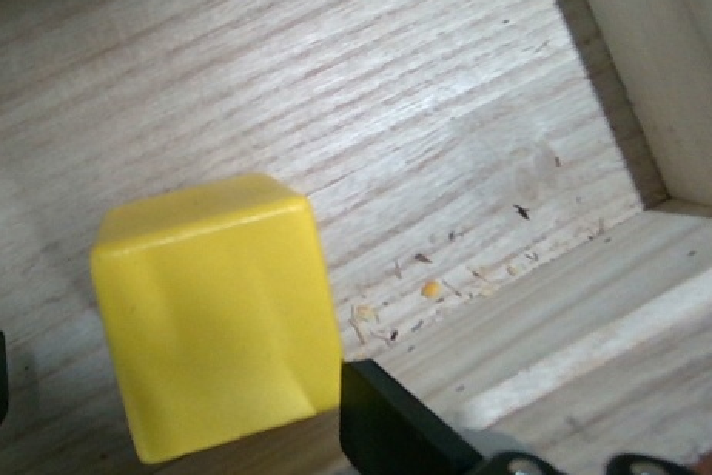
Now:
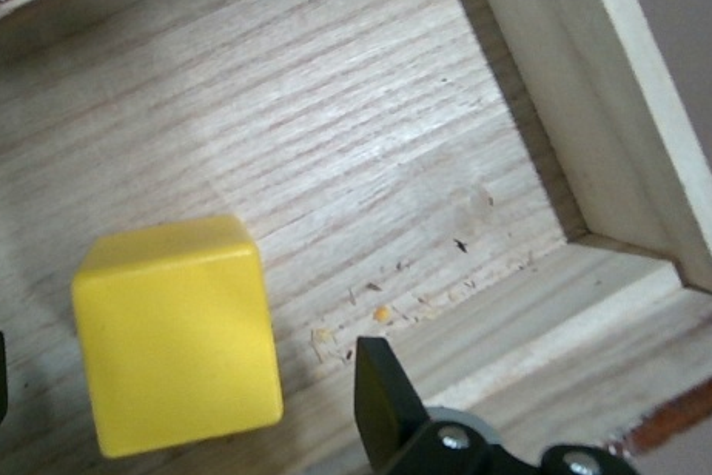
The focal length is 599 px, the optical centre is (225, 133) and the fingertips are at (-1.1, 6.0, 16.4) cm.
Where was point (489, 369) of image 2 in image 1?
[565, 352]
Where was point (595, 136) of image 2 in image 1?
[691, 81]
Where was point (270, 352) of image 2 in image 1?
[331, 326]
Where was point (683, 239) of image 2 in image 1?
out of view
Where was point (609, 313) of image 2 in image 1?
[708, 289]
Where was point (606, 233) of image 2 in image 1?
[692, 198]
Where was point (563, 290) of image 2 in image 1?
[648, 262]
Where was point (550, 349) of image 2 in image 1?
[639, 329]
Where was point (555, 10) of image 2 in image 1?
out of view
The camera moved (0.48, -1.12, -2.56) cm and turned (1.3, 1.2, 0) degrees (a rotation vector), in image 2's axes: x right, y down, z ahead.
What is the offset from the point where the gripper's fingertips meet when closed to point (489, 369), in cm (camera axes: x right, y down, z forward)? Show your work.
In image 1: (565, 352)
Lens distortion: small
Corrected for the turn = (565, 352) rotated by (-1.3, -1.2, 0) degrees = (551, 365)
Parallax in x = 551 - 489 = 62 px
Pixels from centre = 551 - 225 = 326 px
Depth = (focal length × move right - pixels from centre × move ahead) / parallax = (599 × 0.48 - 326 × (-2.56)) / 62 = (287.52 - (-834.56)) / 62 = 1122.08 / 62 = 18.1 cm
Right of the camera = (x - centre x) × depth / focal length = (489 - 225) × 18.1 / 599 = 8.0 cm
Down from the camera = (y - centre y) × depth / focal length = (369 - 133) × 18.1 / 599 = 7.1 cm
From the fingertips = (right, down, depth) - fingertips = (8.0, 7.1, 18.1) - (-1.1, 6.0, 16.4) = (9.1, 1.1, 1.7) cm
If I closed now, would that point be between the fingertips? no
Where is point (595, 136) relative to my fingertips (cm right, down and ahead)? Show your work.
In image 1: (691, 81)
Lens distortion: small
Corrected for the turn = (691, 81) rotated by (-1.3, -1.2, 0) degrees = (670, 95)
Parallax in x = 670 - 595 = 75 px
Pixels from centre = 670 - 225 = 445 px
Depth = (focal length × move right - pixels from centre × move ahead) / parallax = (599 × 0.48 - 445 × (-2.56)) / 75 = (287.52 - (-1139.2)) / 75 = 1426.72 / 75 = 19.0 cm
Right of the camera = (x - centre x) × depth / focal length = (595 - 225) × 19.0 / 599 = 11.7 cm
Down from the camera = (y - centre y) × depth / focal length = (136 - 133) × 19.0 / 599 = 0.1 cm
From the fingertips = (right, down, depth) - fingertips = (11.7, 0.1, 19.0) - (-1.1, 6.0, 16.4) = (12.8, -5.9, 2.6) cm
If I closed now, would that point be between the fingertips? no
